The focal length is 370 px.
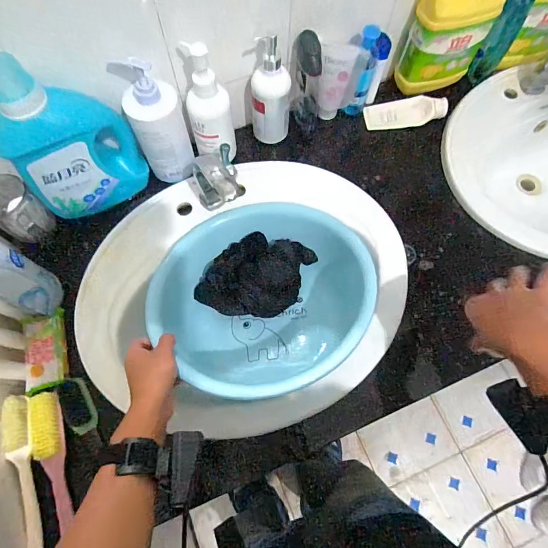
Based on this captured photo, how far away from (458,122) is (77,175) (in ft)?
2.34

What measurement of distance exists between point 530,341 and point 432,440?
1.06 meters

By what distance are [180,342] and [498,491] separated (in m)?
1.20

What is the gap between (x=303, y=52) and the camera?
59.8 centimetres

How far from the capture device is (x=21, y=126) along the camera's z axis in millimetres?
483

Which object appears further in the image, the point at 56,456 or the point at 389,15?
the point at 389,15

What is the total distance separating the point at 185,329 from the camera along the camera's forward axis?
0.61 meters

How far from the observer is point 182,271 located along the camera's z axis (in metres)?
0.61

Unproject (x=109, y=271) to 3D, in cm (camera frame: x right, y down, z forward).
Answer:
(-26.9, -0.4, 60.6)

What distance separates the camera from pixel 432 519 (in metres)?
1.20

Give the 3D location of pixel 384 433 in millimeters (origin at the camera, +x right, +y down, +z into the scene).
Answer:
(374, 540, 1257)

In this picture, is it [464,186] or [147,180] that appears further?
[464,186]

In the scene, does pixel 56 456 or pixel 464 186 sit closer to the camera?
pixel 56 456

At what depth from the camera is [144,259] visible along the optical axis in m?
0.63

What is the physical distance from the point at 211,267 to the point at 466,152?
1.996ft

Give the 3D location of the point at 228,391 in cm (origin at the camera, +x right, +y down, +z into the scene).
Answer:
(-6.3, 16.0, 50.9)

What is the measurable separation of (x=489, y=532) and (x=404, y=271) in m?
1.09

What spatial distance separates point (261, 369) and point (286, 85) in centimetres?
47.1

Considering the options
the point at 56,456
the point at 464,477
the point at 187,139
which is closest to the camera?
the point at 56,456

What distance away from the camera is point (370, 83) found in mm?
697

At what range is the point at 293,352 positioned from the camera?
0.61m

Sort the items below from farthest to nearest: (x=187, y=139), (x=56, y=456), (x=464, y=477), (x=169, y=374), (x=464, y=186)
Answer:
(x=464, y=477)
(x=464, y=186)
(x=187, y=139)
(x=56, y=456)
(x=169, y=374)

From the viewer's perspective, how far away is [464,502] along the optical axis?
1.20 metres
